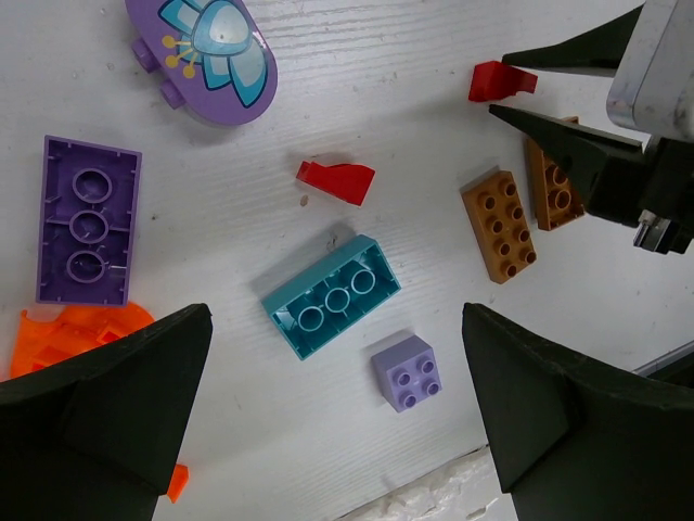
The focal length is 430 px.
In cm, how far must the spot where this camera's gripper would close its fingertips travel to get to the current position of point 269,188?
8.6

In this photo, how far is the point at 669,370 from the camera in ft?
1.243

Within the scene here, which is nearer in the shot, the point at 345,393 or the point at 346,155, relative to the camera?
the point at 346,155

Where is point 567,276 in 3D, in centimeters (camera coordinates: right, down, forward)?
(15.5, 0.7, 30.1)

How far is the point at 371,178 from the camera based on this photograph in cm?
20.9

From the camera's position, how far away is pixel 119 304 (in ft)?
0.567

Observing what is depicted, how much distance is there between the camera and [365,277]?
0.217 metres

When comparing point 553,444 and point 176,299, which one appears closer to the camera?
point 553,444

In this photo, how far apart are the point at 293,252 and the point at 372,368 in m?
0.089

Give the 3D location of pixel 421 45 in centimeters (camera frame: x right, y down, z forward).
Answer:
(3.7, -11.4, 21.7)

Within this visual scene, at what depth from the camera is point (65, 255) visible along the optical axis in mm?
164

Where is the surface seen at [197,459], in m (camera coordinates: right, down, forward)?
(-0.082, 0.104, 0.228)

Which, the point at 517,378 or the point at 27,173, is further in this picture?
the point at 27,173

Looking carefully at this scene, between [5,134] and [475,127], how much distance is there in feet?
0.727

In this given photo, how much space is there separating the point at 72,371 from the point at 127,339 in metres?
0.022

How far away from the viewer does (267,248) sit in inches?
8.41

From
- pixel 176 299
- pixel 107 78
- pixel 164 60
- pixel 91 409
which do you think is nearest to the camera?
pixel 91 409

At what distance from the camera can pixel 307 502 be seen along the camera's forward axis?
10.35 inches

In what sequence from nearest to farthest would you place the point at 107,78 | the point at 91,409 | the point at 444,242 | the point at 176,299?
1. the point at 91,409
2. the point at 107,78
3. the point at 176,299
4. the point at 444,242

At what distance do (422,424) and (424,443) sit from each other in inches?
0.62

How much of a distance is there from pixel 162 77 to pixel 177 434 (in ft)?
0.469

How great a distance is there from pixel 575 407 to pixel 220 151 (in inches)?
6.83

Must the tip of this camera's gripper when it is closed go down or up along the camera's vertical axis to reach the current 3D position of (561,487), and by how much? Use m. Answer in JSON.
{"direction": "down", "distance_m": 0.027}

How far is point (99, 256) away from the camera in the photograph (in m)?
0.166

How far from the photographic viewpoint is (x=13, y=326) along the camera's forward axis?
0.180 m

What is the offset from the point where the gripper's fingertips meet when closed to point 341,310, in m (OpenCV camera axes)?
(0.001, 0.006, 0.064)

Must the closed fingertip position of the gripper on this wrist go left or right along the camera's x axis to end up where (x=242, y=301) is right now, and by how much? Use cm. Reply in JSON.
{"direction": "left", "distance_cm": 4.9}
